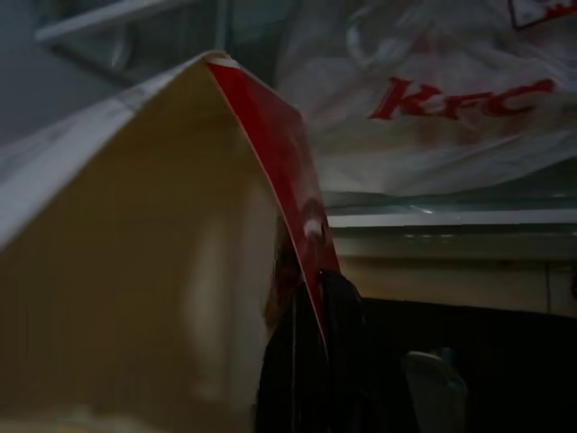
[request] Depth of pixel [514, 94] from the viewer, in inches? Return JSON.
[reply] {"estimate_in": 8.8}
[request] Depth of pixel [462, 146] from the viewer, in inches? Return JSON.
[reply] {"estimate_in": 11.0}
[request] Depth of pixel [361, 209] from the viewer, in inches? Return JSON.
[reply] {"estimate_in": 13.4}
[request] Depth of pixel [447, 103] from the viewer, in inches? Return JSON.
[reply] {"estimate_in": 9.4}
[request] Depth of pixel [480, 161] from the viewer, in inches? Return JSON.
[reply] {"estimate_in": 11.1}
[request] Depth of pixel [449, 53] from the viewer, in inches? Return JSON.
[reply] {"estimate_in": 8.6}
